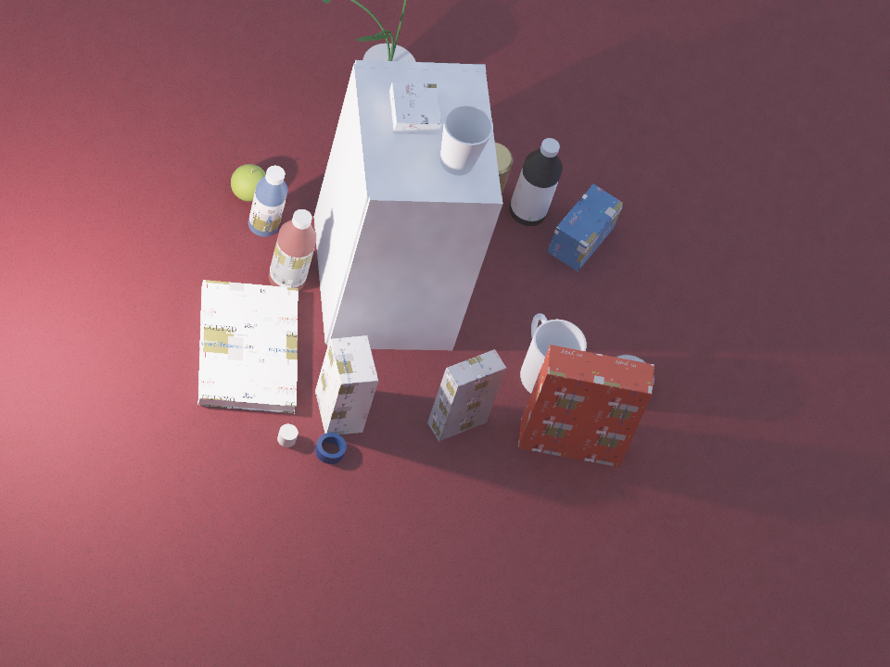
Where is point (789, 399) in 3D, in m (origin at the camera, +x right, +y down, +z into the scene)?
(0.570, 0.110, 5.397)

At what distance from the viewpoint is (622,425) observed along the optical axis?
5.160 meters

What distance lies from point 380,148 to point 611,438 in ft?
2.009

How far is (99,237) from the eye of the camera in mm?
5322

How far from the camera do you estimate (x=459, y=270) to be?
512.9cm

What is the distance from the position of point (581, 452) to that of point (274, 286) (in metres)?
0.568

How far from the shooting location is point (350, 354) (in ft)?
16.725

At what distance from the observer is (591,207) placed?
17.865 ft

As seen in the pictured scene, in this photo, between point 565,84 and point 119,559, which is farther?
point 565,84

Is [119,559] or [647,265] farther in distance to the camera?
[647,265]

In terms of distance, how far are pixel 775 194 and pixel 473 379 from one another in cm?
80.6

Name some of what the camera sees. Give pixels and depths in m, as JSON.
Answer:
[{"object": "box", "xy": [586, 406], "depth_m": 5.125}, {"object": "cup", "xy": [464, 138], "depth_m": 5.004}]

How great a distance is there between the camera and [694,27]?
579.8 centimetres

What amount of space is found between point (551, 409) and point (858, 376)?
607 millimetres

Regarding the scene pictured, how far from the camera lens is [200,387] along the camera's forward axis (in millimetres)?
5175

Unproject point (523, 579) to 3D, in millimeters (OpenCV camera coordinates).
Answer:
(123, 386, 5117)

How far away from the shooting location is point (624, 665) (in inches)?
199.46
